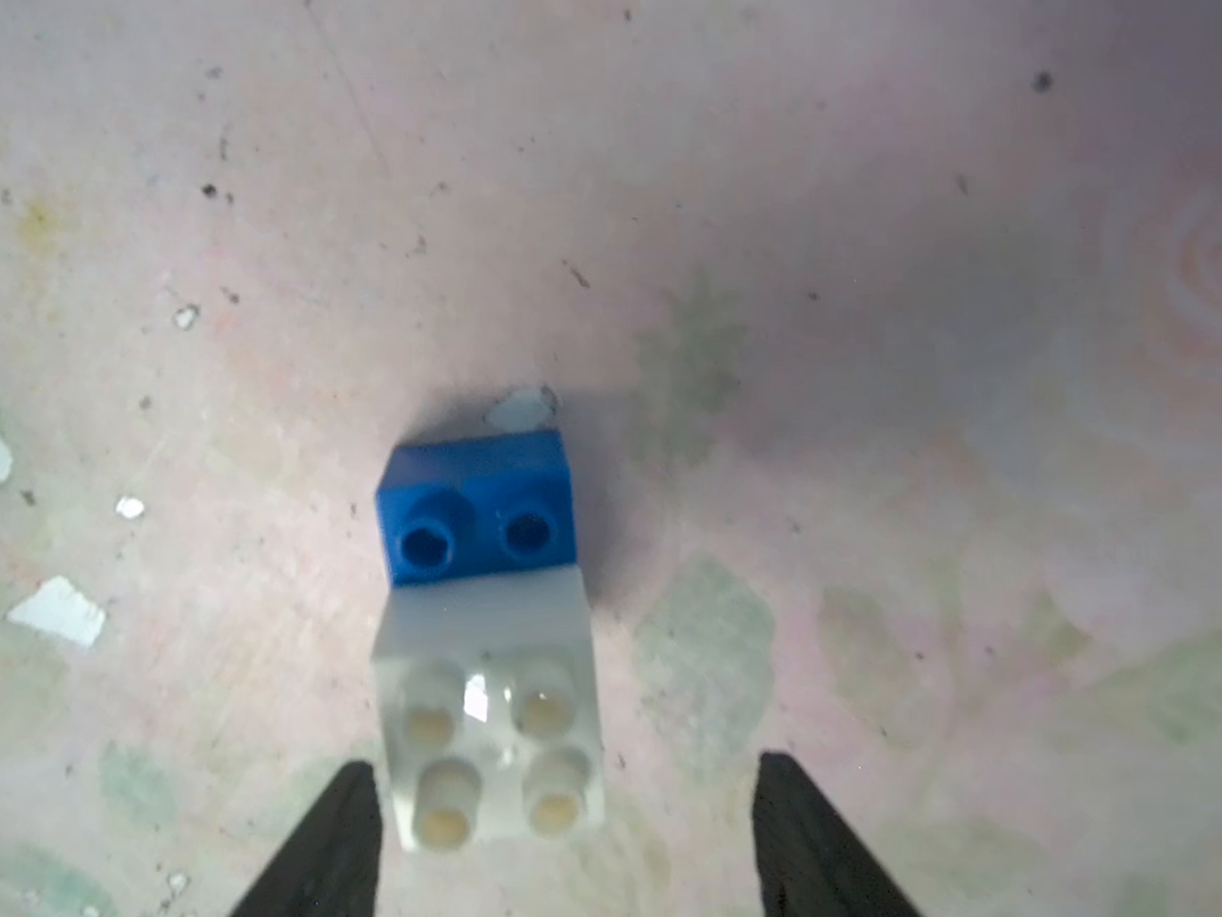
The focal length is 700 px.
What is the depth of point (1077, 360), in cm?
13.8
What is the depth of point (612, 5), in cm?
11.6
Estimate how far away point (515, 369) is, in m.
0.129
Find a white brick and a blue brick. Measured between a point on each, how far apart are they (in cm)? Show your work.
White brick: at (492, 736), depth ≈ 10.2 cm
Blue brick: at (478, 517), depth ≈ 11.3 cm
Difference in the image plane ≈ 2.8 cm
Depth difference = 11.3 - 10.2 = 1.1 cm
Straight-line distance = √(difference in the image plane² + depth difference²) = √(2.8² + 1.1²) = 3.0 cm
